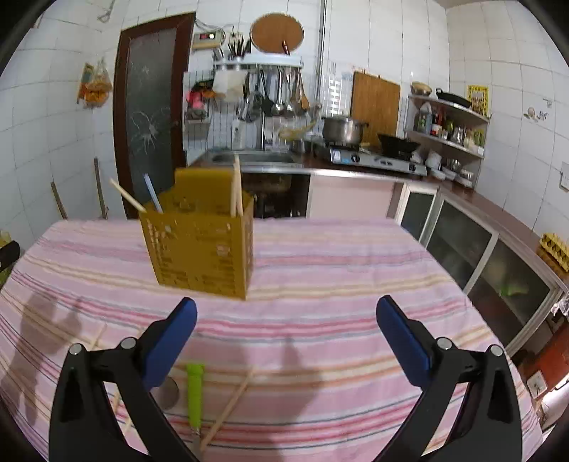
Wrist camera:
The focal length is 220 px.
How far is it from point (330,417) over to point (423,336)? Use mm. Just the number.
176
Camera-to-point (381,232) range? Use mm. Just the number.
489
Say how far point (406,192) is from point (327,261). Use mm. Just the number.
1071
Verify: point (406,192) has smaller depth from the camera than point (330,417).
no
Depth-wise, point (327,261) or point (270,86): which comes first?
point (327,261)
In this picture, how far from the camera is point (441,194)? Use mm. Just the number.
1169
